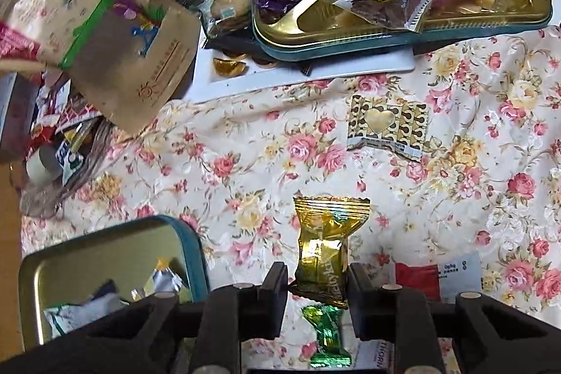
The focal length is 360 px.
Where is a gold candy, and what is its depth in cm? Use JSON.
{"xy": [324, 246], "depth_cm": 13.5}
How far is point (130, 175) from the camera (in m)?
0.36
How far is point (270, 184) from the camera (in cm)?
33.3
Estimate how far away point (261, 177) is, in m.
0.34
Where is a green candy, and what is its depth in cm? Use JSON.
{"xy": [328, 333], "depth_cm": 27.7}
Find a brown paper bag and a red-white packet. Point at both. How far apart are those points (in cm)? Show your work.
Brown paper bag: at (108, 31), depth ~ 30.1 cm
Red-white packet: at (432, 278), depth ~ 27.1 cm
Gap across the image ~ 38.5 cm
Depth gap = 30.1 - 27.1 = 3.0 cm
Distance = sqrt(gap across the image**2 + depth gap**2) = sqrt(38.5**2 + 3.0**2) = 38.6 cm
